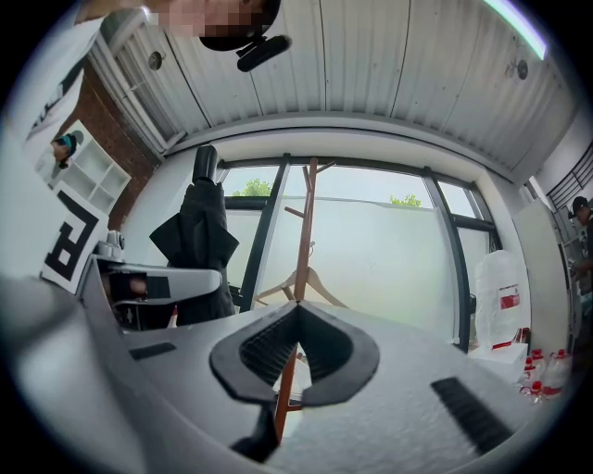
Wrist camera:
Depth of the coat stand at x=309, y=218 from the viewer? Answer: Around 0.450 m.
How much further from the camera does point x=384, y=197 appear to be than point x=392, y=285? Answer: Roughly 0.370 m farther from the camera.
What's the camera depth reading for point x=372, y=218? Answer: Looks like 1.107 m.
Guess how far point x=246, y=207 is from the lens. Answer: It's roughly 1.312 m from the lens.
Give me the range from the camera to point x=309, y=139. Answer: It's about 1.307 m away.
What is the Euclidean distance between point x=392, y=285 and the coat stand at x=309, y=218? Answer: Estimated: 0.865 m.
